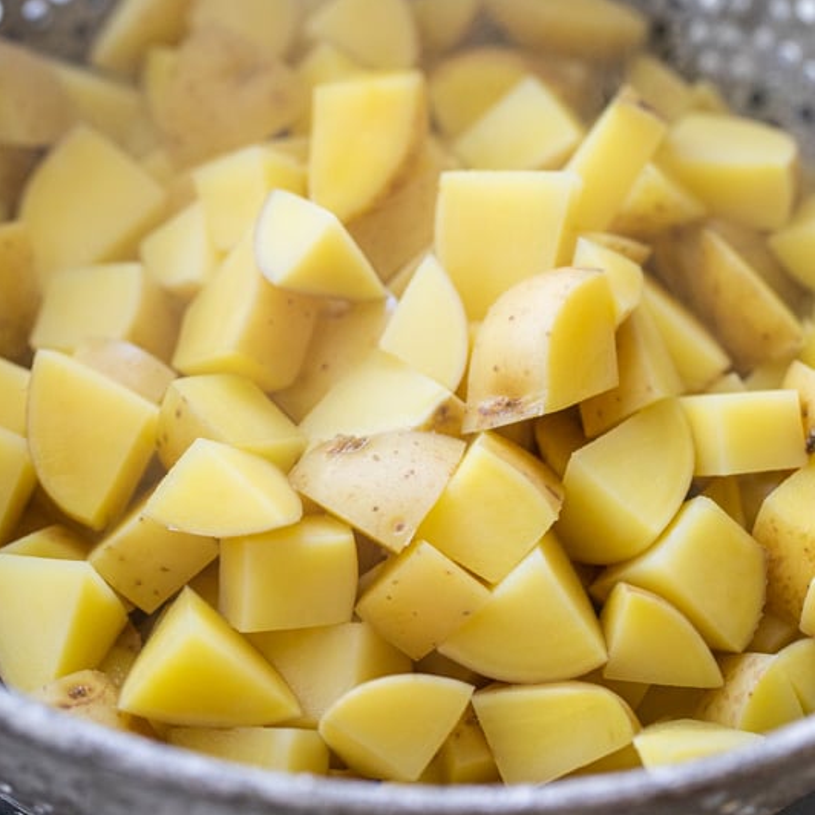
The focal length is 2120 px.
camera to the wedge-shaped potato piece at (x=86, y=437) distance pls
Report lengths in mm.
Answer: 437 mm.
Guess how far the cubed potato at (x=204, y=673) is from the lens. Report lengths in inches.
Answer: 15.4 in.
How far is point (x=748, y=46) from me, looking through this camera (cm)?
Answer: 54.1 cm.
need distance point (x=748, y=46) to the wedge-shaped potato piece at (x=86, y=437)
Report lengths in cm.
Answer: 21.0 cm.
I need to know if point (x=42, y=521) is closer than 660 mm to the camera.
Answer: Yes.
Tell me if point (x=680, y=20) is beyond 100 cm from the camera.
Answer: No.
